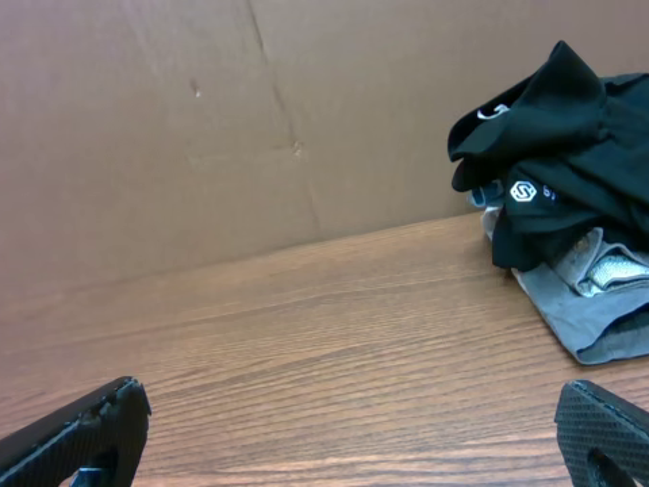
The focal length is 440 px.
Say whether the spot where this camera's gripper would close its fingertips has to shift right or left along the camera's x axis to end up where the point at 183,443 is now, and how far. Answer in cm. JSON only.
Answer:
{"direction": "left", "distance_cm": 12.1}

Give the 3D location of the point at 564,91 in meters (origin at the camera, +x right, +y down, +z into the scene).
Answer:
(0.207, -0.131, 0.363)

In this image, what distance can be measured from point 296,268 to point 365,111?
0.228 metres

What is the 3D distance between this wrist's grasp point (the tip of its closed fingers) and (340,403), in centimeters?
27.9

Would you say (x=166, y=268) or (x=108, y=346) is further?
(x=166, y=268)

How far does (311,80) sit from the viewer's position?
0.559 meters

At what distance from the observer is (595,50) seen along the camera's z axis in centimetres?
51.5

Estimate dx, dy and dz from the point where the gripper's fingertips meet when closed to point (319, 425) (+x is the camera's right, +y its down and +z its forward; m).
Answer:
(-0.009, 0.107, 0.247)

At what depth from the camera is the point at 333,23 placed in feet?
1.726

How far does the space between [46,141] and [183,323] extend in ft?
1.067

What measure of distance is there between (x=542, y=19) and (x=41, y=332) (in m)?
0.772

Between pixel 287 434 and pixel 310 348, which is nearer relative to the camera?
pixel 287 434

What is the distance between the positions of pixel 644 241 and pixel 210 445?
0.378 meters

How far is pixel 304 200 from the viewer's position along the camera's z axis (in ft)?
2.093

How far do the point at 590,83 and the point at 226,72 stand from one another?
0.412 meters

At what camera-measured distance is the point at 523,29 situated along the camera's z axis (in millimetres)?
511

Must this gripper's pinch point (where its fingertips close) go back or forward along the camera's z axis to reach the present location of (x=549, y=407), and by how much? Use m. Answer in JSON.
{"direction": "forward", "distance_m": 0.202}

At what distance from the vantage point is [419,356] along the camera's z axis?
38.0 centimetres

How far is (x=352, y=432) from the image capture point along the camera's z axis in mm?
327

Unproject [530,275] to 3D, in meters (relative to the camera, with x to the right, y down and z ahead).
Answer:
(0.197, 0.030, 0.405)

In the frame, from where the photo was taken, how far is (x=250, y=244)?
26.63 inches

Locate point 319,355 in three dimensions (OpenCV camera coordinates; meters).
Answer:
(-0.004, 0.106, 0.420)

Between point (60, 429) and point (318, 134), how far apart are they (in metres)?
0.549

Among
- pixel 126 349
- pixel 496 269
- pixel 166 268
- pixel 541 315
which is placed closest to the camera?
pixel 541 315

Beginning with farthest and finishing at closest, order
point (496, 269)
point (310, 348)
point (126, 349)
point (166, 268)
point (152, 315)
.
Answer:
point (166, 268)
point (152, 315)
point (126, 349)
point (496, 269)
point (310, 348)

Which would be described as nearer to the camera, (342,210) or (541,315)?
(541,315)

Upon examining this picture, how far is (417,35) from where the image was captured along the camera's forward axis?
1.722ft
